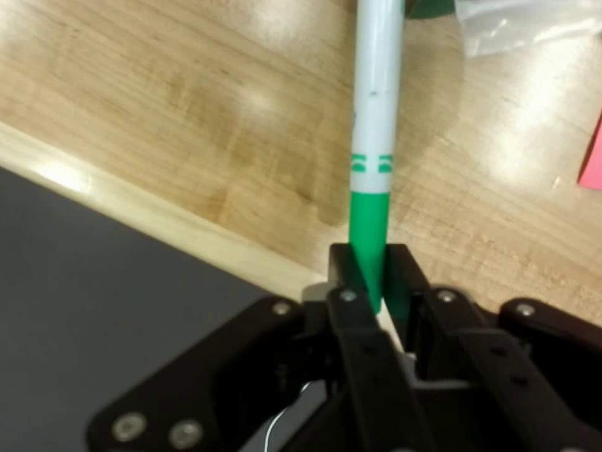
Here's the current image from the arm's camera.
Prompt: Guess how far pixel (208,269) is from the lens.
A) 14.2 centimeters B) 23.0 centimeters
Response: B) 23.0 centimeters

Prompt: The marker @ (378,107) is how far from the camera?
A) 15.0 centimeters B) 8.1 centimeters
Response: A) 15.0 centimeters

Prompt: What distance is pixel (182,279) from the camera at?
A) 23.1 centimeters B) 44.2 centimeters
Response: A) 23.1 centimeters

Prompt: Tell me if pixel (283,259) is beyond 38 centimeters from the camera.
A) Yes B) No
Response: B) No

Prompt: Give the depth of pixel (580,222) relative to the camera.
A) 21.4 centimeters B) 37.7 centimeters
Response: A) 21.4 centimeters

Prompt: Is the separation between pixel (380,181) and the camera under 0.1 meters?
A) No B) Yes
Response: A) No

